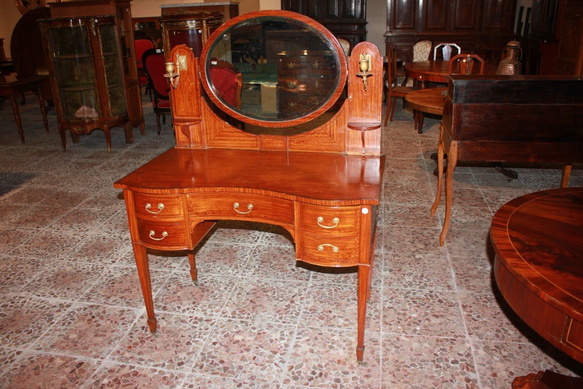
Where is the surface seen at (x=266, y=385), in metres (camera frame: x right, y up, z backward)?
(-0.11, -0.84, -2.08)

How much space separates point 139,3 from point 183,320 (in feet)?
31.8

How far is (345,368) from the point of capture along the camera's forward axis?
2172mm

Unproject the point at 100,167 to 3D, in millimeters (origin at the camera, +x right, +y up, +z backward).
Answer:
(-2064, 286, -5082)

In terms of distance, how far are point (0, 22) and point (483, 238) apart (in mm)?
10443

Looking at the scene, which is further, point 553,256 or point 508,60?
point 508,60

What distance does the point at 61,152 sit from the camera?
5.68 m

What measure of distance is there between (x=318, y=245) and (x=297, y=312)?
2.30ft

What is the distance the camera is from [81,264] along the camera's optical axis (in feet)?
10.3

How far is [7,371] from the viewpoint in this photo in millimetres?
2195

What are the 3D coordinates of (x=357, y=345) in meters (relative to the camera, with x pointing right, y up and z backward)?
(0.31, -0.71, -2.19)

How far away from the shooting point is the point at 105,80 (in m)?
5.52

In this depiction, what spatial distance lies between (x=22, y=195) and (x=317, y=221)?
355cm

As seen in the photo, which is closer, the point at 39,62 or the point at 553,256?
the point at 553,256

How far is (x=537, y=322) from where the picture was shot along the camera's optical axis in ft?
4.27

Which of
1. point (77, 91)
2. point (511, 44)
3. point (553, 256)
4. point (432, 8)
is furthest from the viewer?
point (432, 8)

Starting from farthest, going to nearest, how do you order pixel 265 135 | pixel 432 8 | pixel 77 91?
pixel 432 8
pixel 77 91
pixel 265 135

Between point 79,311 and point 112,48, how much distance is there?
12.9ft

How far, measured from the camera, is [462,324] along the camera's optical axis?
7.98 ft

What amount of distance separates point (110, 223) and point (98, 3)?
11.6 ft

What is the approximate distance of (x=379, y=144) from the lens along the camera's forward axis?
2297 mm

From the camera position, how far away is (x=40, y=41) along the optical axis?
766 centimetres

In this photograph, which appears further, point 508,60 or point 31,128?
point 31,128
